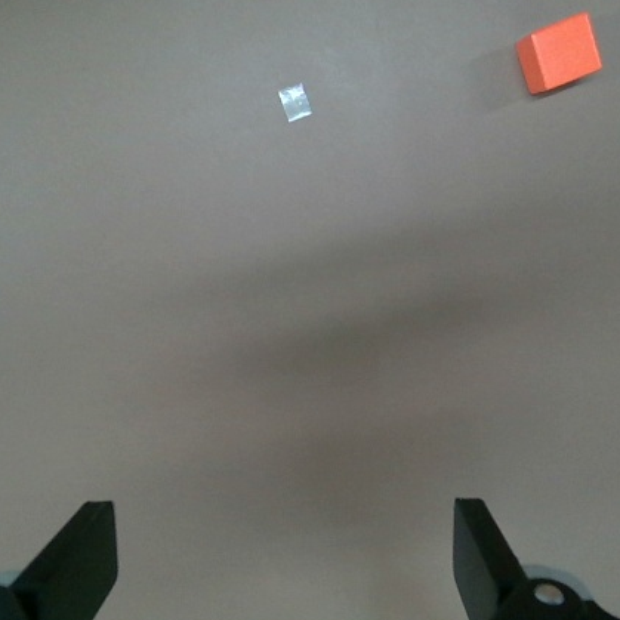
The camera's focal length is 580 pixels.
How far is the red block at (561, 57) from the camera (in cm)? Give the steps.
Physical span ≈ 4.9 cm
Edge pixels: (549, 26), (571, 81)
Span in the image = sqrt((571 - 549)^2 + (81 - 26)^2) = 59 px
Depth = focal length * physical span / span in the image = 580 * 4.9 / 59 = 48.2 cm
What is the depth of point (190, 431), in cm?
62.5
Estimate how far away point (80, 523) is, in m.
0.134
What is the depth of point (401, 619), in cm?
67.6
